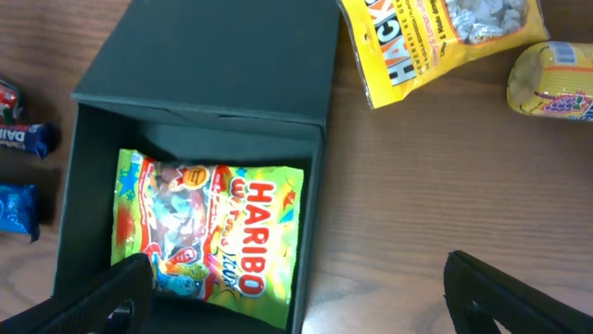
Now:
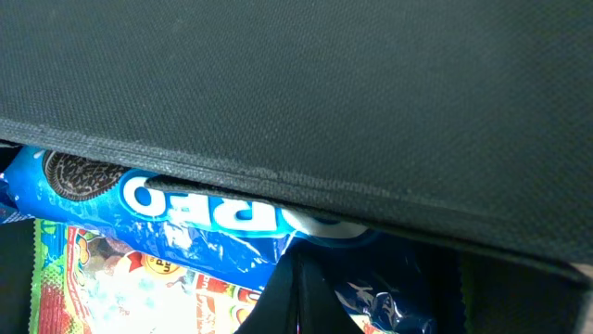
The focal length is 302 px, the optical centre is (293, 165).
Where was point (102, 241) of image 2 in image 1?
[160, 176]
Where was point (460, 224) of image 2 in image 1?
[293, 113]
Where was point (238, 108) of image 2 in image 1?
[239, 94]
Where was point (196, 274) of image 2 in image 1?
[210, 182]
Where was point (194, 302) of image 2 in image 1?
[209, 196]
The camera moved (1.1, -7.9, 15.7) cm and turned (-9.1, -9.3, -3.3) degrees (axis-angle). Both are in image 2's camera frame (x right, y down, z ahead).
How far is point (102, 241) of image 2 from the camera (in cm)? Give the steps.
In image 1: (160, 176)
Lens distortion: small
Corrected for the turn = (160, 176) rotated by (9.1, 9.3, 3.3) degrees = (215, 123)
Disparity in y = 123 − 241 = -118 px
Pixels from centre = 123 − 165 = -42 px
Depth = (focal length × move down − pixels from centre × move ahead) / disparity = (302 × (-7.9) − (-42) × 15.7) / (-118) = (-2385.8 − (-659.4)) / (-118) = -1726.4 / (-118) = 14.6 cm
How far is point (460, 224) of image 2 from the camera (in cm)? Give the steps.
In image 1: (293, 113)
Lens distortion: small
Corrected for the turn = (293, 113) rotated by (9.1, 9.3, 3.3) degrees = (348, 62)
Disparity in y = 62 − 224 = -162 px
Pixels from centre = 62 − 165 = -103 px
Depth = (focal length × move down − pixels from centre × move ahead) / disparity = (302 × (-7.9) − (-103) × 15.7) / (-162) = (-2385.8 − (-1617.1)) / (-162) = -768.7 / (-162) = 4.7 cm
